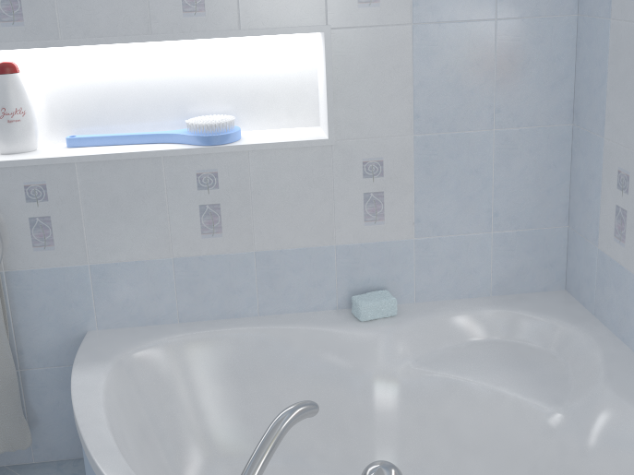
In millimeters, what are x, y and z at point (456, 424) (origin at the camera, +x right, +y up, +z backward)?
(398, -534, -2379)

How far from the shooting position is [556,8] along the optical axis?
7.93 feet

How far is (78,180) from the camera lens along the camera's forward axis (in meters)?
2.41

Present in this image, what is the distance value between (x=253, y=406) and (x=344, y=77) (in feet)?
3.39

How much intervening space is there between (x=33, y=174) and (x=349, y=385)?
3.68 feet

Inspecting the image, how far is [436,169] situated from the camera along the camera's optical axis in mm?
2532

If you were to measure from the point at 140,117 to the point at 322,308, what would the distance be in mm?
837

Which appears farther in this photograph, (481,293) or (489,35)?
(481,293)

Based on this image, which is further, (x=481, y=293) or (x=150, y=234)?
(x=481, y=293)

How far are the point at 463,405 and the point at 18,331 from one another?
4.47 ft

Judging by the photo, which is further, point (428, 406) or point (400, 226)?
point (400, 226)

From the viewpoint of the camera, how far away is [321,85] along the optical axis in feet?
8.25

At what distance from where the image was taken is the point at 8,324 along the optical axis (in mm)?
2521

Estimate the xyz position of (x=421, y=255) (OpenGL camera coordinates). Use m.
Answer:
(0.33, -0.05, -2.62)

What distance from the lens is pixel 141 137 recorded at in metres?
2.49

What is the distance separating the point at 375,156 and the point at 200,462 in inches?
41.7

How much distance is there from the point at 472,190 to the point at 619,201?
0.46 m

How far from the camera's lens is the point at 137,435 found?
234 centimetres

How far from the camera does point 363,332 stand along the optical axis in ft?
8.21

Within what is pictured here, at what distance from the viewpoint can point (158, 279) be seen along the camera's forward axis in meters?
2.53

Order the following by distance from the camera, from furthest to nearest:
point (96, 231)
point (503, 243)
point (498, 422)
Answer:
point (503, 243) > point (96, 231) > point (498, 422)

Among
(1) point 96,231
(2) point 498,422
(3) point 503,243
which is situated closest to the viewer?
(2) point 498,422

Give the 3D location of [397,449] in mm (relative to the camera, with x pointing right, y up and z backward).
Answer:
(234, -619, -2433)
